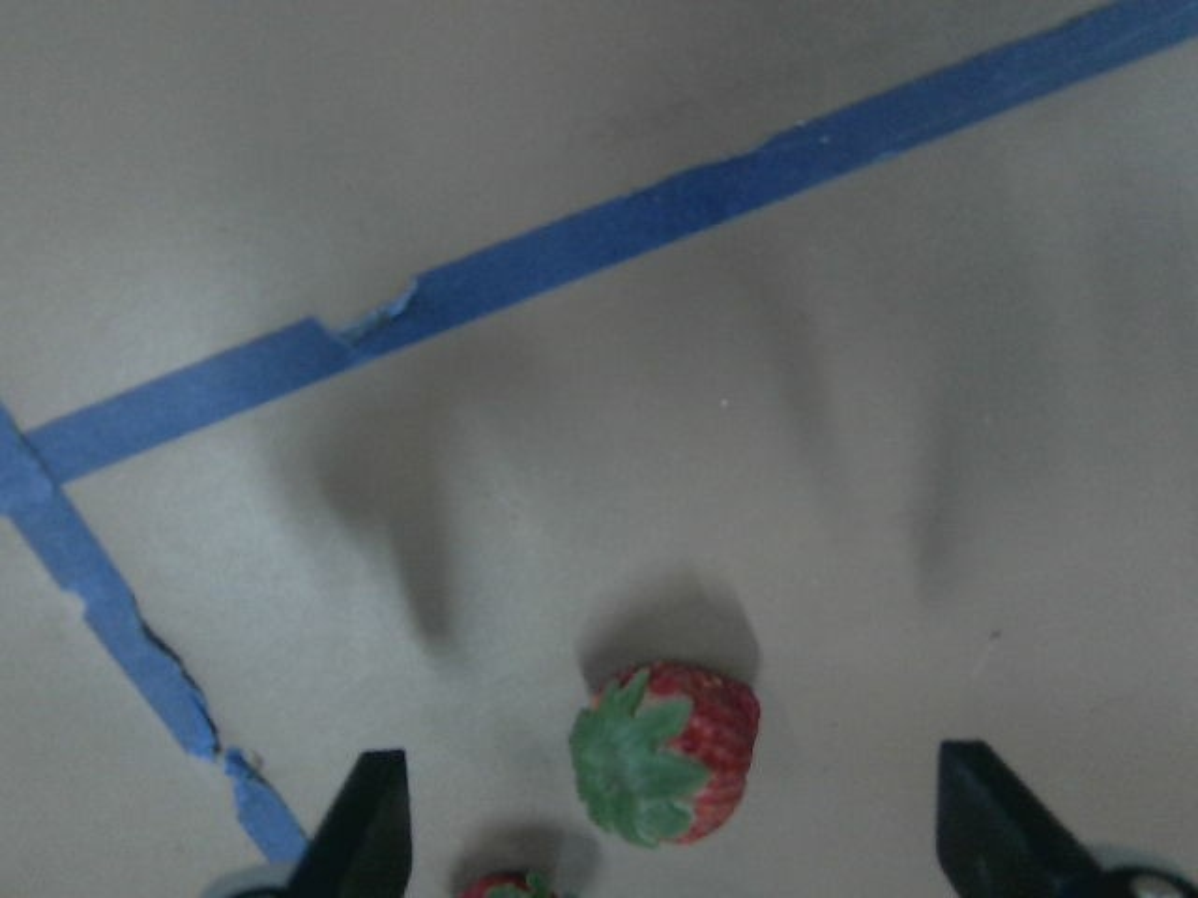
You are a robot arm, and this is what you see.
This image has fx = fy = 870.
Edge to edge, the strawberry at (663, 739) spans 3cm.
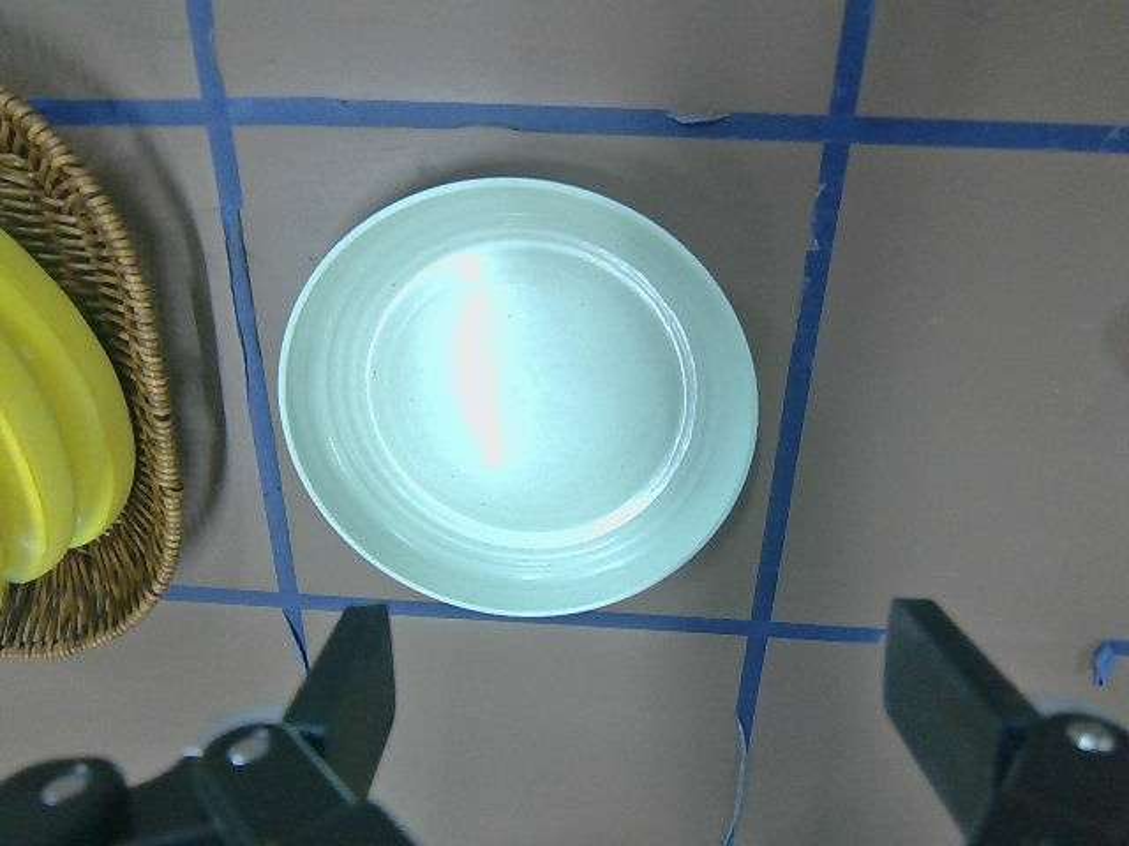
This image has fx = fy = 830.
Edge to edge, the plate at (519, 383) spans 20cm.
